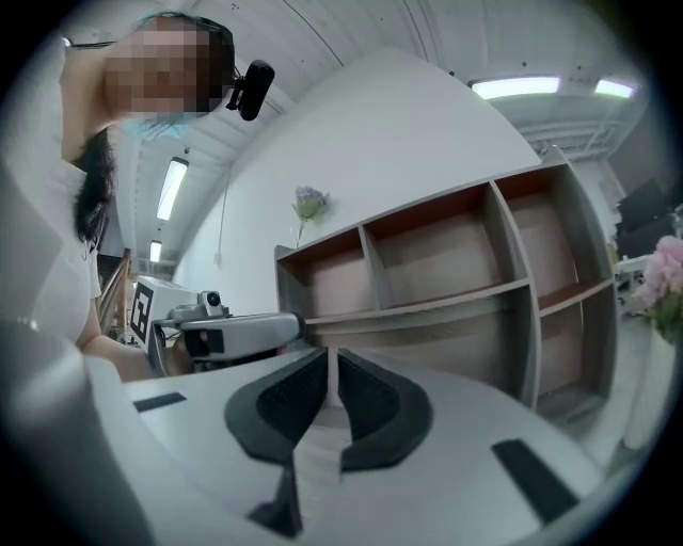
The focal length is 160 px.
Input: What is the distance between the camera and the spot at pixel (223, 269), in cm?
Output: Measured from the camera, the spot at pixel (223, 269) is 113.5 centimeters away.
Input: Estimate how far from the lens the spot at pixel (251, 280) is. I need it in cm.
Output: From where the picture was taken, the spot at pixel (251, 280) is about 87.9 centimeters away.
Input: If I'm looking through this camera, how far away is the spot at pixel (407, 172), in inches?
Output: The distance from the camera to the spot at pixel (407, 172) is 18.2 inches.
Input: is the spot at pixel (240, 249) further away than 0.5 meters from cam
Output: Yes
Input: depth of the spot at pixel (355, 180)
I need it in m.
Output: From the viewpoint of this photo, the spot at pixel (355, 180) is 0.568 meters away.
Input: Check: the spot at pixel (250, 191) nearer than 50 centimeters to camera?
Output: No
